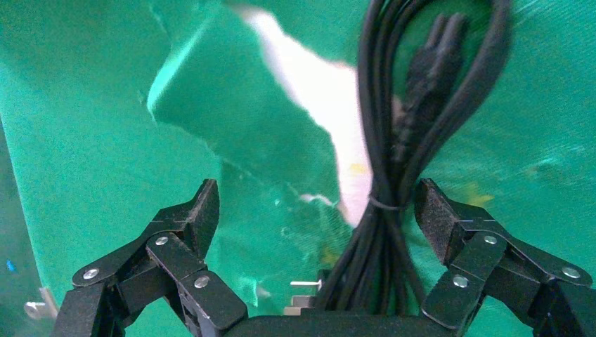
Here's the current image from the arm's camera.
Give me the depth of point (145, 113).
About 21.6 cm.

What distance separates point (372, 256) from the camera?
About 15.3 cm.

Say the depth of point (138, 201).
About 25.5 cm.

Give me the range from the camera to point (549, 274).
About 9.1 cm.

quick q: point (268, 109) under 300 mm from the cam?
Yes.

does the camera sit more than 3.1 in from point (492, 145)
Yes.

